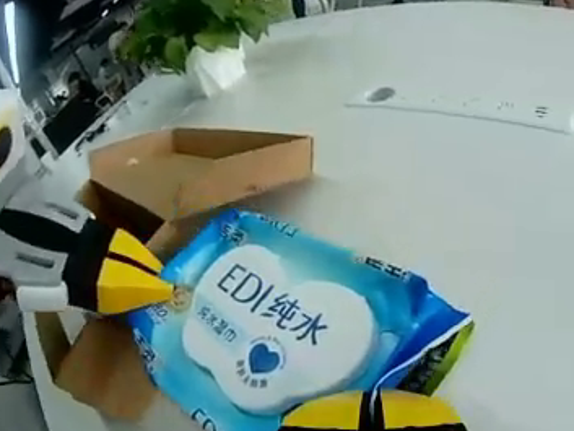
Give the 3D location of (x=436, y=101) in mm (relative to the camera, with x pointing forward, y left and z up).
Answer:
(372, -175, 143)

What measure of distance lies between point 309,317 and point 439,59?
19.09 inches

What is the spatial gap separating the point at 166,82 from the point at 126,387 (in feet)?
4.159

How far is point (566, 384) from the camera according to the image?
12.5 cm

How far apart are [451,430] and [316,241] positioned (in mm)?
115

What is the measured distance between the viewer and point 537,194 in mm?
222

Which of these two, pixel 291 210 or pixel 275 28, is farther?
pixel 275 28

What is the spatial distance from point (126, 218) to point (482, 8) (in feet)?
2.786

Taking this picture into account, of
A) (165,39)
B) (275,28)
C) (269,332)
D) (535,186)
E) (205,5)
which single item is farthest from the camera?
(275,28)

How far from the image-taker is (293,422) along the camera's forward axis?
8.6 cm

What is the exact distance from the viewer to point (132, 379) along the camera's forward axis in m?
0.232

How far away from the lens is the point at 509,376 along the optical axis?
14.7cm

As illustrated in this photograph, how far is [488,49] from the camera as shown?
0.439 meters

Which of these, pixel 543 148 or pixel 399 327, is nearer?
pixel 399 327

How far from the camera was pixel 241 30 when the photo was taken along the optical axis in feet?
2.166

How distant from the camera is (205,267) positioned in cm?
20.2

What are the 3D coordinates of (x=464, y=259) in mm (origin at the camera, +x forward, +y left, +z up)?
(216, -123, -30)

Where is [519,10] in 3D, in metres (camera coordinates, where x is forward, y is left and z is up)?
(0.555, -0.496, 0.502)

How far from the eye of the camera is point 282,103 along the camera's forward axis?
54.4 centimetres

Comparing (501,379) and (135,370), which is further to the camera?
(135,370)

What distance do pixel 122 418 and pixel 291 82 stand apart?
0.576m

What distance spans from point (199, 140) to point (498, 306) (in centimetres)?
41.9

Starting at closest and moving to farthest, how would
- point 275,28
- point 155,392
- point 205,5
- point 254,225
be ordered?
point 254,225 → point 155,392 → point 205,5 → point 275,28
